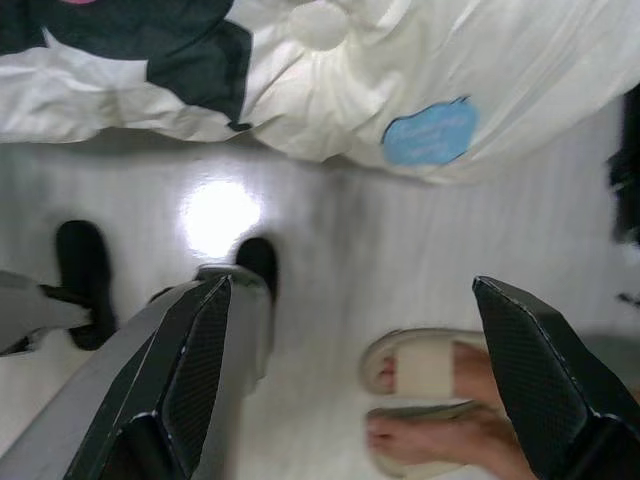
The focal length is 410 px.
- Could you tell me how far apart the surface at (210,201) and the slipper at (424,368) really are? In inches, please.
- 17.4 inches
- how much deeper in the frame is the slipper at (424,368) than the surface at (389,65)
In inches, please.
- 15.4 inches
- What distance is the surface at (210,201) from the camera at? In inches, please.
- 24.7 inches
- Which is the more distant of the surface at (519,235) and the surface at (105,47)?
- the surface at (519,235)
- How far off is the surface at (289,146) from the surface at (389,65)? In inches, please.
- 4.7 inches
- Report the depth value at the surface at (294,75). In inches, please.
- 12.3 inches
